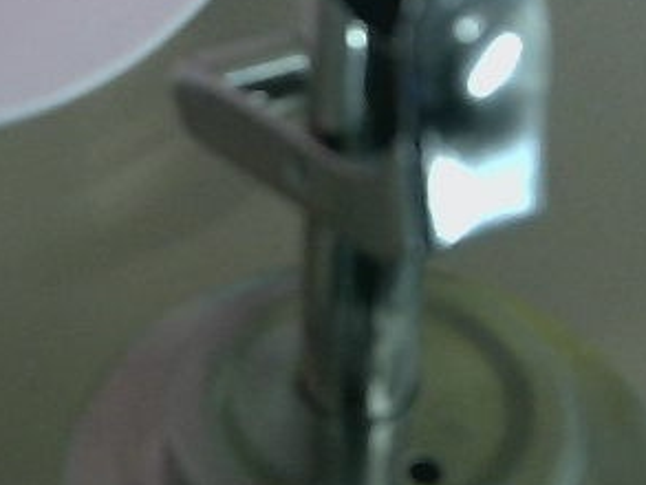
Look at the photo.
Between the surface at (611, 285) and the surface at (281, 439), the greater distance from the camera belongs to the surface at (611, 285).
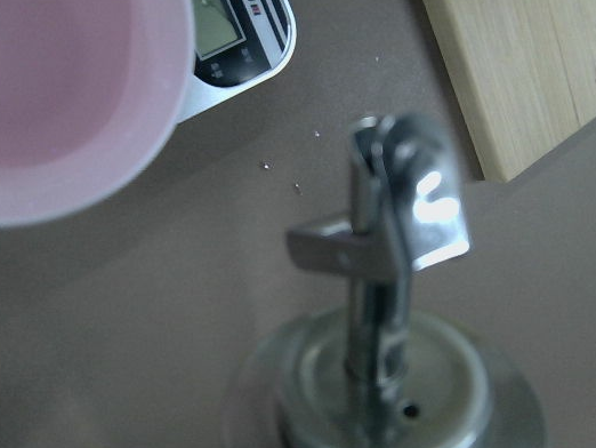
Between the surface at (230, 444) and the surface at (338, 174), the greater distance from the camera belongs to the surface at (338, 174).
